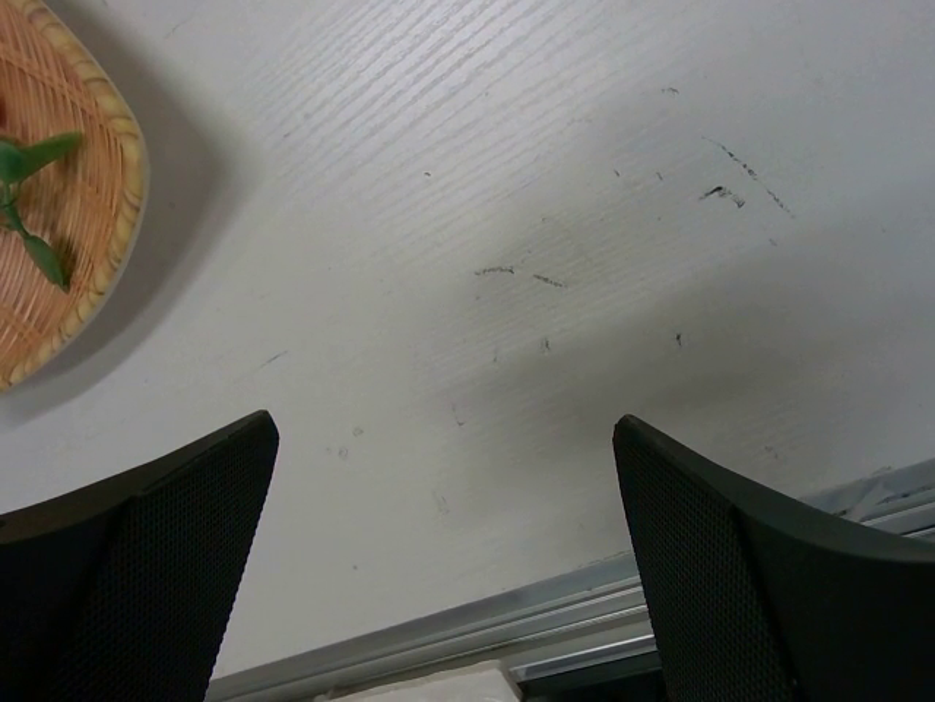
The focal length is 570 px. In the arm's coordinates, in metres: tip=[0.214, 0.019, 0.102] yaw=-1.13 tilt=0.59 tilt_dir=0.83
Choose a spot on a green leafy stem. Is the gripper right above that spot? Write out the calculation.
Green leafy stem: pixel (21, 161)
Spot straight below the gripper: (508, 328)
Gap right in the picture ≈ -0.194 m
Gap up in the picture ≈ 0.064 m
Picture right, in the arm's axes = (cos(yaw), sin(yaw)) = (cos(-1.13), sin(-1.13)) = (0.427, -0.904)
Picture up, in the arm's axes = (-sin(yaw), cos(yaw)) = (0.904, 0.427)
Move = gap right × picture right + gap up × picture up = -0.194 × (0.427, -0.904) + 0.064 × (0.904, 0.427) = (-0.025, 0.203) m
Goal = tip + move = (0.214, 0.019) + (-0.025, 0.203) = (0.189, 0.222) m
Length of the move = √((-0.025)² + 0.203²) = 0.205 m
Lined up (within 0.02 m)? 0.205 ≥ 0.02, so no
